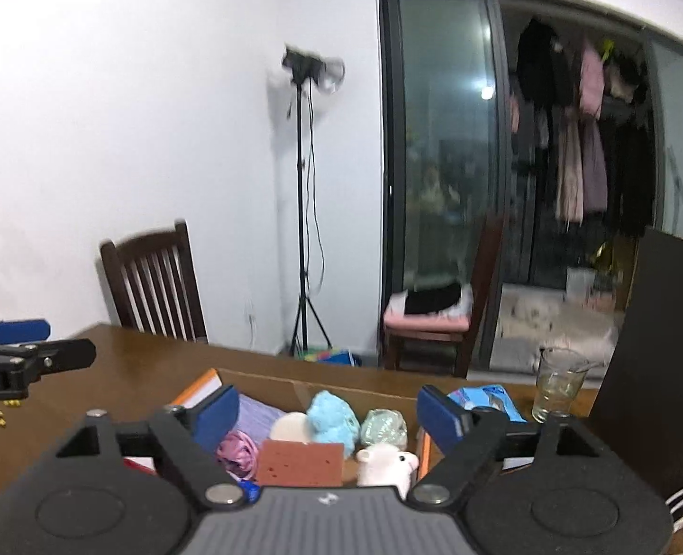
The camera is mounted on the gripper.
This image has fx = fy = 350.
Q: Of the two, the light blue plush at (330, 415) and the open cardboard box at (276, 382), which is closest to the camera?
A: the light blue plush
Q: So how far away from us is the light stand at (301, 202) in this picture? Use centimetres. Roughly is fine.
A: about 168 cm
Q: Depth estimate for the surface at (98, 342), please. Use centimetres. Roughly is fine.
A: about 71 cm
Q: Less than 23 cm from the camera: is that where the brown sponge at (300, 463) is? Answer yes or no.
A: no
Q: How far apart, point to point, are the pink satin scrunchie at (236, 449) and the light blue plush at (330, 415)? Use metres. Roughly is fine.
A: about 0.12 m
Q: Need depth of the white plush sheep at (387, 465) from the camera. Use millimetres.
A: about 310 mm
